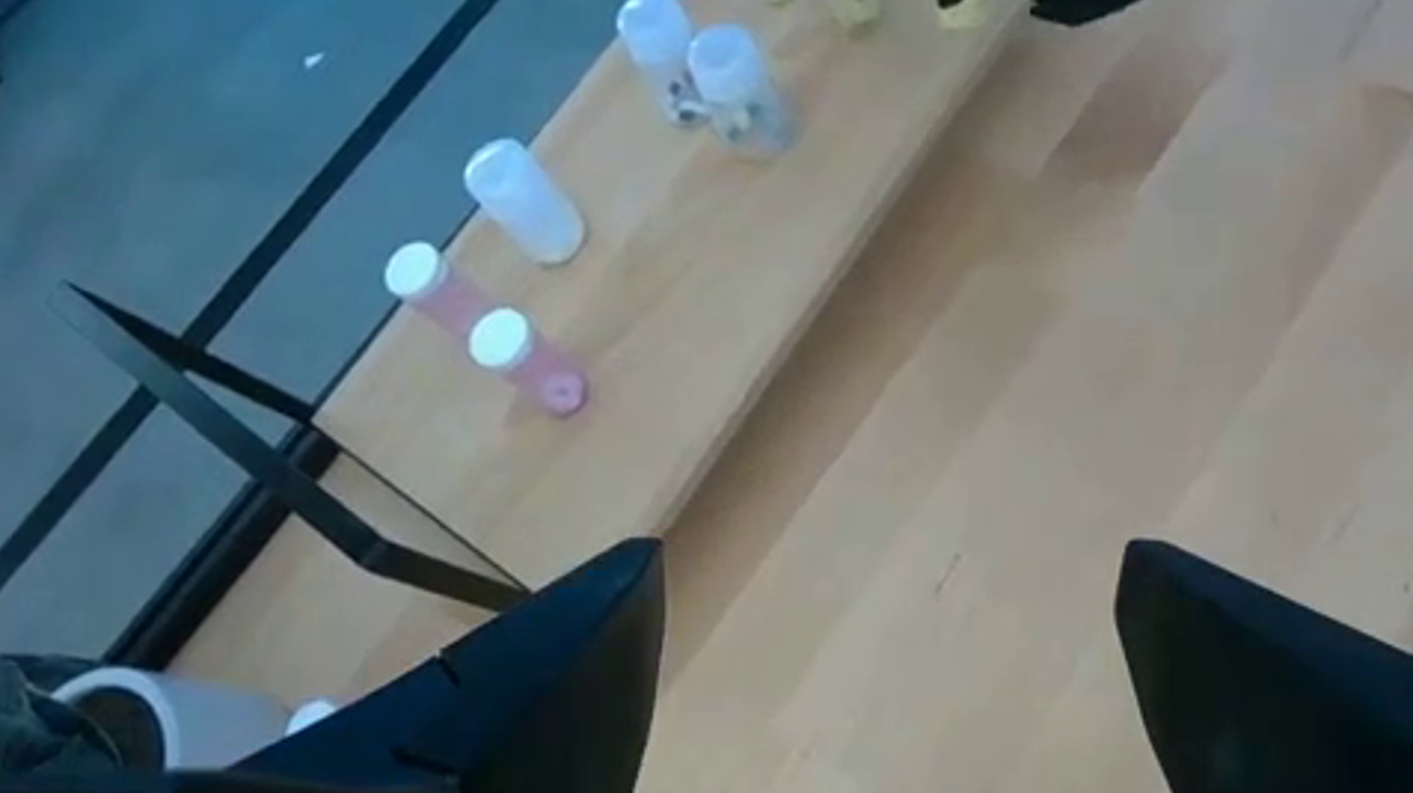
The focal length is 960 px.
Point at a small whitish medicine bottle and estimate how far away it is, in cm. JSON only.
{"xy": [512, 185], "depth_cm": 43.9}
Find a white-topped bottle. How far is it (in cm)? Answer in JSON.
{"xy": [512, 351], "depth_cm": 39.5}
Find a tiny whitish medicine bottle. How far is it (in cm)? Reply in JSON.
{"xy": [847, 1], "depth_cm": 46.9}
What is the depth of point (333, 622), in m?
0.491
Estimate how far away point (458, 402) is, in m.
0.467
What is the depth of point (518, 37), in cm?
189.3
